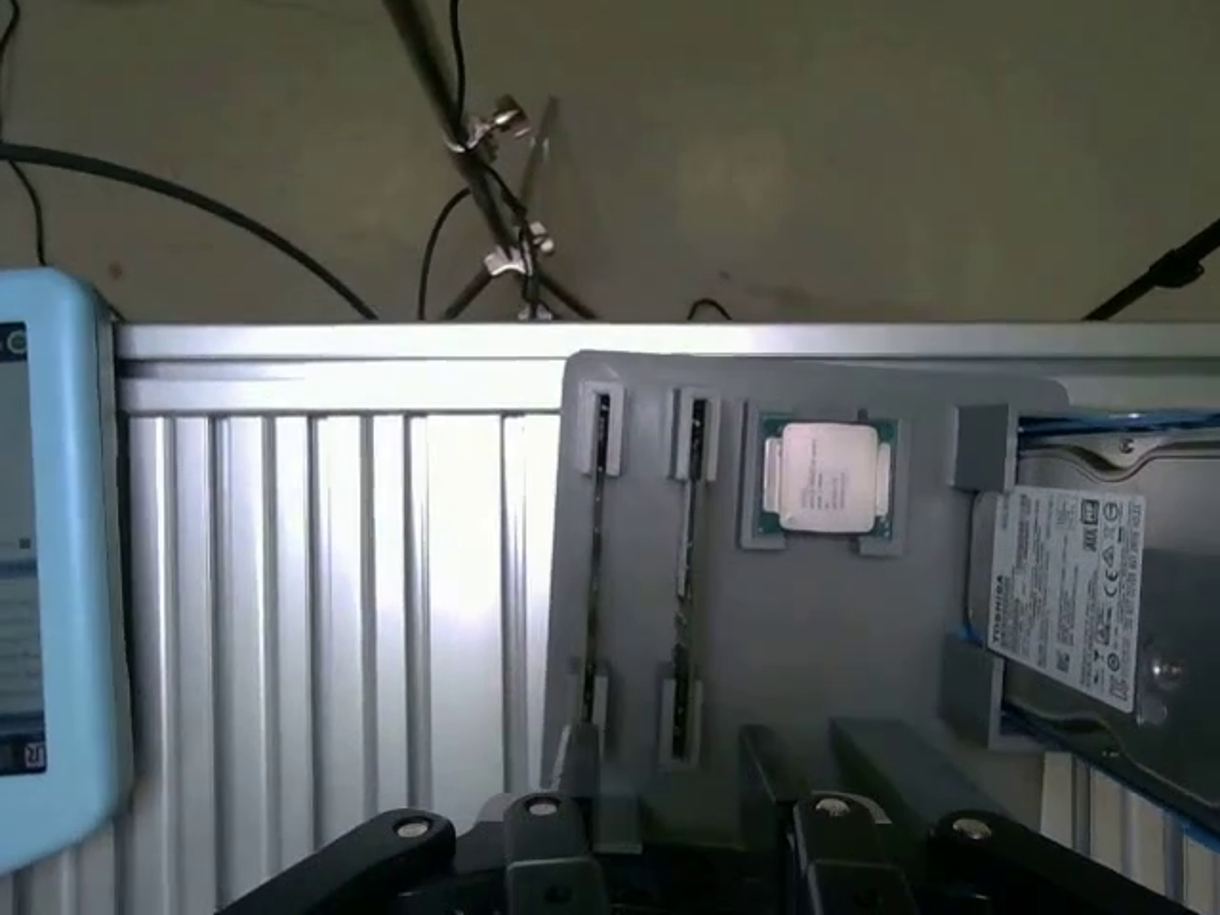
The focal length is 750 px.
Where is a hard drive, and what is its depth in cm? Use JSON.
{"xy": [1146, 725], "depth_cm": 20.3}
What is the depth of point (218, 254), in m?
1.13
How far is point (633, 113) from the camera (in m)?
1.14
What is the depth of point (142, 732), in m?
0.30
